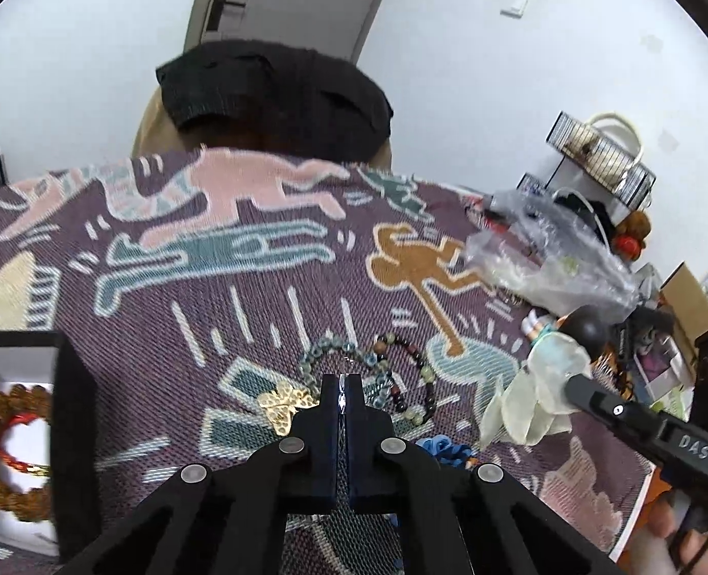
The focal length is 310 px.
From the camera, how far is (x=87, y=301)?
0.581ft

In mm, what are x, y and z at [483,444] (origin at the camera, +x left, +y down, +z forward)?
(-103, 121, 209)

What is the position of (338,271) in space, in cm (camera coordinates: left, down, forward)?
(1.4, -1.5, 29.4)

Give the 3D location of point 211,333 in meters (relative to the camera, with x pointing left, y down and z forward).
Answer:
(0.100, 0.032, 0.204)

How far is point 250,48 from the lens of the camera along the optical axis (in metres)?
0.442

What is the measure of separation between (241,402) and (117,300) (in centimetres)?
12.7

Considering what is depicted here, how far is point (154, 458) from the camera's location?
132mm

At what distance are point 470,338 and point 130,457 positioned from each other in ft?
0.969

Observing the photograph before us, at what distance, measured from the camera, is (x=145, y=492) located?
0.115m

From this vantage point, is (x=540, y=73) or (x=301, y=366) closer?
(x=301, y=366)

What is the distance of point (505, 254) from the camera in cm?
38.0

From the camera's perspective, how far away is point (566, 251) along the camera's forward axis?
37.8cm

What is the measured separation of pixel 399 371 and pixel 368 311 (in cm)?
6.1

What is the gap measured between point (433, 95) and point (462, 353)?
1.118 m

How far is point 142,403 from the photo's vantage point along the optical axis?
150 mm

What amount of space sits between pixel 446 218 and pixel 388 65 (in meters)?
1.170

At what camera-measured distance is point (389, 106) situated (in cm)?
63.0

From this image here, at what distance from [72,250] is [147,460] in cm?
20.7

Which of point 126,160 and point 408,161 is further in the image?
point 408,161

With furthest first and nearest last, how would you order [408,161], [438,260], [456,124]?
[408,161], [456,124], [438,260]

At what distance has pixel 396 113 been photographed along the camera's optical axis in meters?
1.205

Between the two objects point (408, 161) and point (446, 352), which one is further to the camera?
point (408, 161)

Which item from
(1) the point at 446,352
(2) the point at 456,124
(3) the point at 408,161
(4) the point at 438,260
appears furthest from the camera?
(3) the point at 408,161
